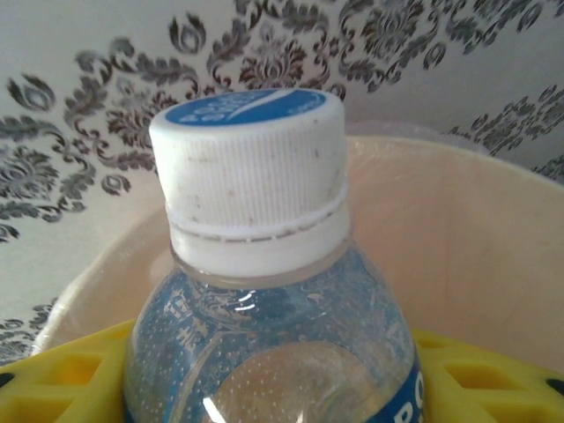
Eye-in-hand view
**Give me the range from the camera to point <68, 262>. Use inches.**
I'd say 7.9 inches.

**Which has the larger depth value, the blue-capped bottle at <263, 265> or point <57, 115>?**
It would be point <57, 115>.

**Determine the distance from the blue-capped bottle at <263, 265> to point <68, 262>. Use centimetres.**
About 17.9 centimetres apart.

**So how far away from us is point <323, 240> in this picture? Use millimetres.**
It's 73 millimetres away.

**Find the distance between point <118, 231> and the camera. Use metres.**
Around 0.196 metres.

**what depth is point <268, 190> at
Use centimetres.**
Point <268, 190> sits about 6.3 centimetres away.

